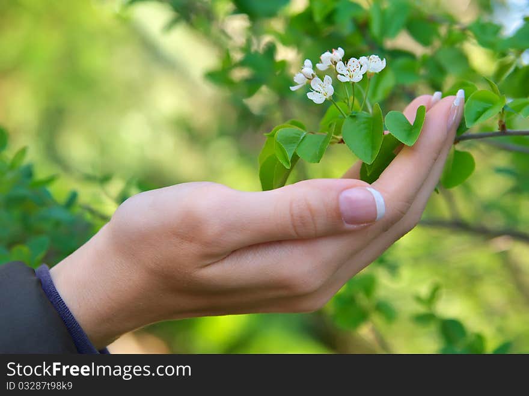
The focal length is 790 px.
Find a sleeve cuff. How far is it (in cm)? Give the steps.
Pixel: (66, 313)
Edges: (37, 268), (91, 353)
Span in the image = √((91 − 37)² + (353 − 268)²) = 101 px
True span ≈ 6.3 cm
Distance from the camera = focal length × true span ÷ span in the image = 790 × 6.3 ÷ 101 = 49.3 cm
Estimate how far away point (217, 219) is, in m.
0.450
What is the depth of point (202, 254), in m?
0.458
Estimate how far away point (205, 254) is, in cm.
45.8
